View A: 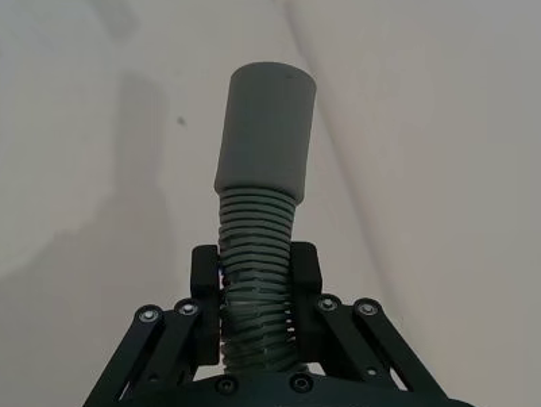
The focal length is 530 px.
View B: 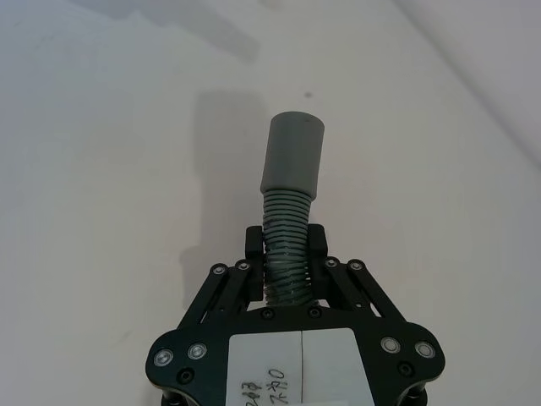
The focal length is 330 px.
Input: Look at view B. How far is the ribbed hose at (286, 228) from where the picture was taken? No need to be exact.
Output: approx. 6 in
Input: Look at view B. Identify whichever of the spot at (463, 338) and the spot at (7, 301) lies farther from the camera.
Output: the spot at (463, 338)
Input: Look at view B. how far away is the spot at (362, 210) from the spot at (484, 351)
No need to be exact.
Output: approx. 4 in
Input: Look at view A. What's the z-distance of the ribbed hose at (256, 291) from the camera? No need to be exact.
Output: approx. 6 in
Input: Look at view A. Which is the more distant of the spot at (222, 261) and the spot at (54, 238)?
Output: the spot at (54, 238)
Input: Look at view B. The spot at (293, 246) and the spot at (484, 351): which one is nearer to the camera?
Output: the spot at (293, 246)
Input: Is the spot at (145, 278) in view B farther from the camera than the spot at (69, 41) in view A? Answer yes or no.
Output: no
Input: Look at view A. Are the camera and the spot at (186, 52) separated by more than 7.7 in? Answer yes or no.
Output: yes
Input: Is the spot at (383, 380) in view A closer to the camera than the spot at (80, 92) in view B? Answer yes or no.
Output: yes
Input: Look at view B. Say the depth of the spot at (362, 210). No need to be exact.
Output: approx. 8 in
